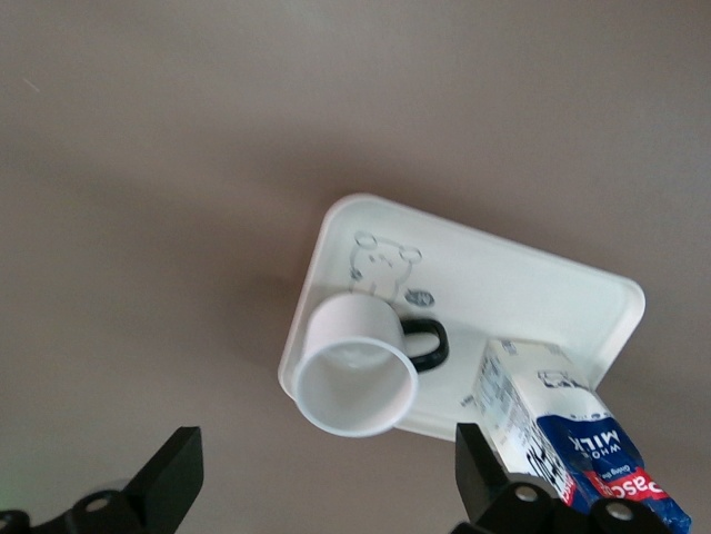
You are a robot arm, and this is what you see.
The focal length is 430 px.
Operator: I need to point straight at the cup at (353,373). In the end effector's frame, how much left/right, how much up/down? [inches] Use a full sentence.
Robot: The in-plane displacement from the gripper axis to the cup at (353,373) amounts to 0.2 inches right and 2.2 inches down.
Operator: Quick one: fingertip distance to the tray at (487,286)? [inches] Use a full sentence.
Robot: Distance from the claw tips to the tray at (487,286) is estimated at 10.3 inches.
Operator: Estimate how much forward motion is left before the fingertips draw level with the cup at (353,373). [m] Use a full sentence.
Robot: The fingertips would come level with the cup at (353,373) after a forward move of 0.240 metres.
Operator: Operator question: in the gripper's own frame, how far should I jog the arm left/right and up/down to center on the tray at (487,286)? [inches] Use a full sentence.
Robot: Aligning the claw with the tray at (487,286) in the tool frame takes 4.9 inches right and 1.1 inches up.
